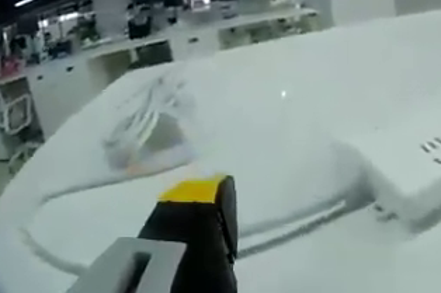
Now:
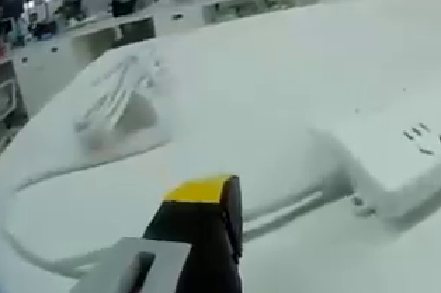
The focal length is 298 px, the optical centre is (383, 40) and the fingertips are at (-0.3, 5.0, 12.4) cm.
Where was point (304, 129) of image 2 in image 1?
[324, 145]
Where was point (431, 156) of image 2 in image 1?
out of view
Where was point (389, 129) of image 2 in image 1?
[406, 142]
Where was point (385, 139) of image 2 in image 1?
[402, 150]
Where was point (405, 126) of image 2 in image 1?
[421, 140]
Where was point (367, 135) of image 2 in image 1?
[385, 147]
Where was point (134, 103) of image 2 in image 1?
[162, 123]
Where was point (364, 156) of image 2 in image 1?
[382, 165]
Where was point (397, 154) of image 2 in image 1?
[413, 163]
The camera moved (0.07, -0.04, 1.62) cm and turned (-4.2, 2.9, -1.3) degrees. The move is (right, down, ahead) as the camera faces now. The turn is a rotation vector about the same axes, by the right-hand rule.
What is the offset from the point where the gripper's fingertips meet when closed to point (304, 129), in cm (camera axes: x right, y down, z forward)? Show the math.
Same point in image 1: (324, 145)
Lens distortion: small
With the camera's turn undone = (324, 145) rotated by (4.2, -2.9, 1.3) degrees = (308, 121)
Disparity in y = 121 - 129 = -8 px, too small to triangulate
Depth ≈ 20.7 cm
Right of the camera ≈ -5.8 cm
Down from the camera ≈ 6.5 cm
From the fingertips = (right, down, depth) - fingertips = (-5.8, 6.5, 20.7) - (-0.3, 5.0, 12.4) = (-5.5, 1.5, 8.3) cm
Between the fingers? no
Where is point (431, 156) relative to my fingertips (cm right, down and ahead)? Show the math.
Same point in image 1: out of view, so can't triangulate
Depth ≈ 13.7 cm
Right of the camera ≈ 2.4 cm
Down from the camera ≈ 5.7 cm
From the fingertips = (right, down, depth) - fingertips = (2.4, 5.7, 13.7) - (-0.3, 5.0, 12.4) = (2.7, 0.7, 1.3) cm
Between the fingers? maybe
